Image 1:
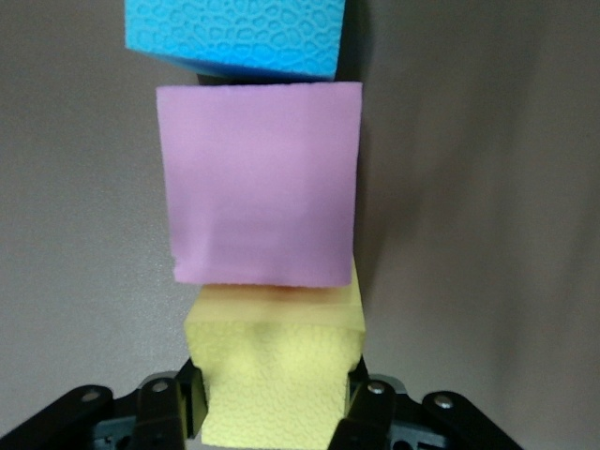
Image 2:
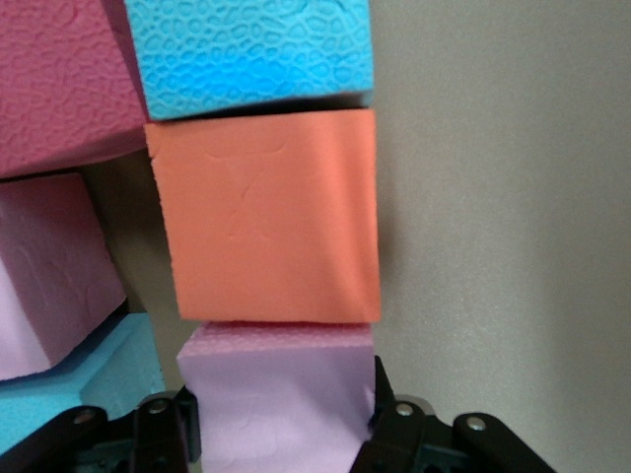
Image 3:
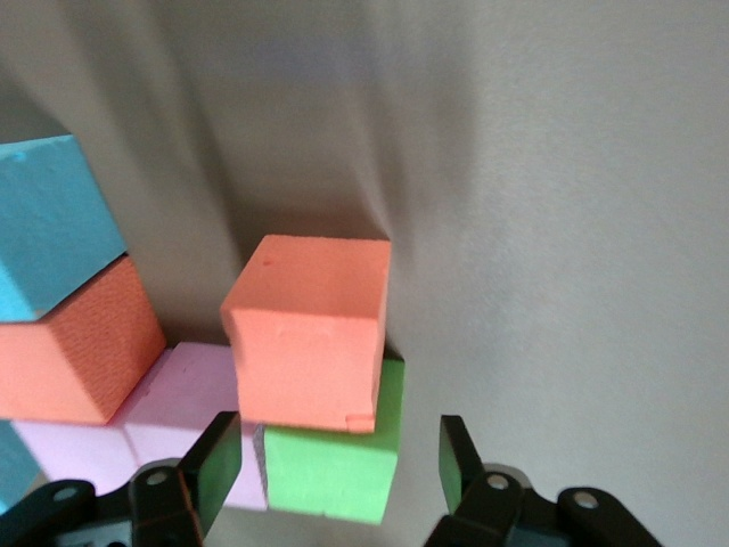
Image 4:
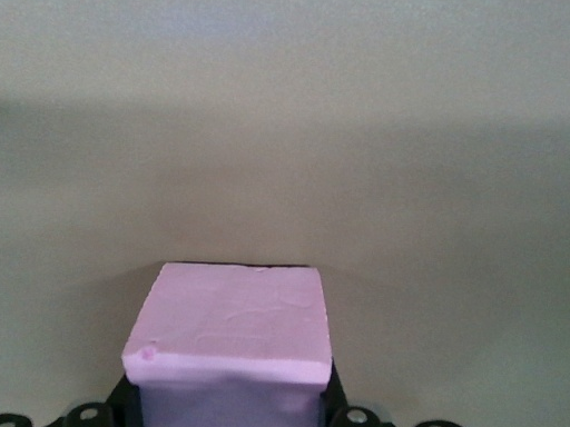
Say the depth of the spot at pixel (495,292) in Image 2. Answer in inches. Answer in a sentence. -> The spot at pixel (495,292) in Image 2 sits 6.5 inches from the camera.
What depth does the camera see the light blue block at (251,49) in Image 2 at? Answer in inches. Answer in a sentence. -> Seen from the camera, the light blue block at (251,49) in Image 2 lies at a depth of 3.6 inches.
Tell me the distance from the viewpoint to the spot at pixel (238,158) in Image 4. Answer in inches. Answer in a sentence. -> As far as I can tell, the spot at pixel (238,158) in Image 4 is 6.3 inches from the camera.
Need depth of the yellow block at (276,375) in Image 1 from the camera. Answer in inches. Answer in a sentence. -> The yellow block at (276,375) in Image 1 lies at roughly 4.8 inches from the camera.
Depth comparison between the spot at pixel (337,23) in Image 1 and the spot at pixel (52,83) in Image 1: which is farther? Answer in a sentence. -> Between the spot at pixel (337,23) in Image 1 and the spot at pixel (52,83) in Image 1, the one lying at greater depth is the spot at pixel (52,83) in Image 1.
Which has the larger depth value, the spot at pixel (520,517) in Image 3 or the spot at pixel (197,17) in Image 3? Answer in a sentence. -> Of the spot at pixel (520,517) in Image 3 and the spot at pixel (197,17) in Image 3, the camera is farther from the spot at pixel (197,17) in Image 3.
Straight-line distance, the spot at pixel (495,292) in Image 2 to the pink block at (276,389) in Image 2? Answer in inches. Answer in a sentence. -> The spot at pixel (495,292) in Image 2 and the pink block at (276,389) in Image 2 are 4.2 inches apart.
